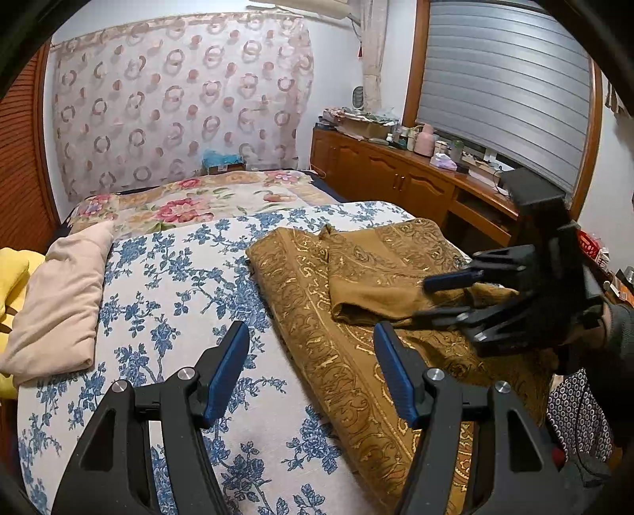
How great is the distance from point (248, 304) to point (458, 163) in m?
1.672

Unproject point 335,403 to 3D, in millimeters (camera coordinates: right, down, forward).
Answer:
(16, 87, 140)

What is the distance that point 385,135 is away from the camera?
1574 mm

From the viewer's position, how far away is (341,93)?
6.136ft

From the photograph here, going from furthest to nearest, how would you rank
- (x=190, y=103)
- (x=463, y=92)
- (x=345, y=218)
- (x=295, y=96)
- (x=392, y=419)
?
(x=295, y=96) → (x=190, y=103) → (x=463, y=92) → (x=345, y=218) → (x=392, y=419)

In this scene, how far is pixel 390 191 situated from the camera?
1481 mm

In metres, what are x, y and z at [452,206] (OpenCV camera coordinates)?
(0.763, -0.327, 1.132)

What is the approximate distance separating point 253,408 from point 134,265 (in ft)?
0.761

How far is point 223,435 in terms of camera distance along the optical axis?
134mm

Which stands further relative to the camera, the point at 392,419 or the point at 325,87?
the point at 325,87

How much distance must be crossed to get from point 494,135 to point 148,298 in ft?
6.032

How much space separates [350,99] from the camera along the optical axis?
1941mm

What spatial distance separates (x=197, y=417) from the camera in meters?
0.057

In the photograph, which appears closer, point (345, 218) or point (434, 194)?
point (345, 218)

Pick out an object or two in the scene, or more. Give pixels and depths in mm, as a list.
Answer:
- blue-floral bedspread (178, 277): 250 mm
- circle-patterned curtain (178, 103): 1323 mm

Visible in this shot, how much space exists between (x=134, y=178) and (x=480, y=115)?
8.353ft

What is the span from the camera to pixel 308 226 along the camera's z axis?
368 millimetres

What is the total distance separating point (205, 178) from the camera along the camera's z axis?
3.963 ft
